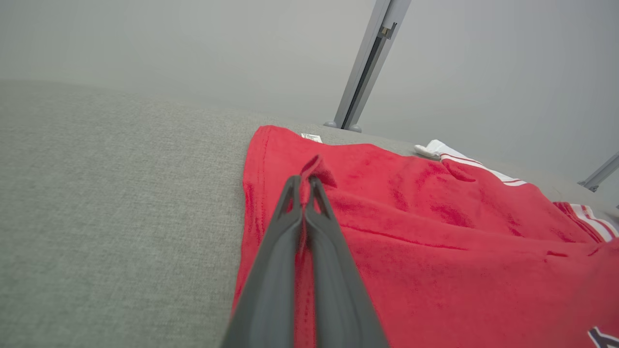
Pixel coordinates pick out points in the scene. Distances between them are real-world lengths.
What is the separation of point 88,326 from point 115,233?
5.3cm

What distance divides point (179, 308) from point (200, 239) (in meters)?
0.042

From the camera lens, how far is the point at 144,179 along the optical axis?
0.181 meters

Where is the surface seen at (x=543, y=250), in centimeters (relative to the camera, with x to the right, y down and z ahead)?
(20.3, 7.6, 20.0)

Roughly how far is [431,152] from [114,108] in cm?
39.5

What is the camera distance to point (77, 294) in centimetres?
11.1

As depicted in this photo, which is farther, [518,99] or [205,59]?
[518,99]

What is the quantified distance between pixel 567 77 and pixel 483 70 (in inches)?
10.68

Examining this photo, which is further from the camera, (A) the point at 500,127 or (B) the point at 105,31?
(A) the point at 500,127

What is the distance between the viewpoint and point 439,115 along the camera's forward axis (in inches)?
26.77

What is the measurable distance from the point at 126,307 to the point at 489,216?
0.995 ft

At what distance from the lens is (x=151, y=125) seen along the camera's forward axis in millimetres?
245

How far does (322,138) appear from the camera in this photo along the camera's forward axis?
12.08 inches

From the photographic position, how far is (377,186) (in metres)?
0.236

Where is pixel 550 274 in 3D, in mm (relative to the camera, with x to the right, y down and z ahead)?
(190, 88, 179)

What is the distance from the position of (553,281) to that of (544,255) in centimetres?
2.6

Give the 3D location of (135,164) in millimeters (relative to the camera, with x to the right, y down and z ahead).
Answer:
(-143, 0, 191)

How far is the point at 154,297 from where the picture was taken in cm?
11.9

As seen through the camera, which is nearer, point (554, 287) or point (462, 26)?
point (554, 287)

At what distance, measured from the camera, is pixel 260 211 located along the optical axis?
0.551 feet

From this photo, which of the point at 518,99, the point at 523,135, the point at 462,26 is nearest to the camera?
the point at 462,26

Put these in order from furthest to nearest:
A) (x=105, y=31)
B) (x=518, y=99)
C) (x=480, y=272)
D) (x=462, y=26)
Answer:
(x=518, y=99), (x=462, y=26), (x=105, y=31), (x=480, y=272)

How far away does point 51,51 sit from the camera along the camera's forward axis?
0.473m
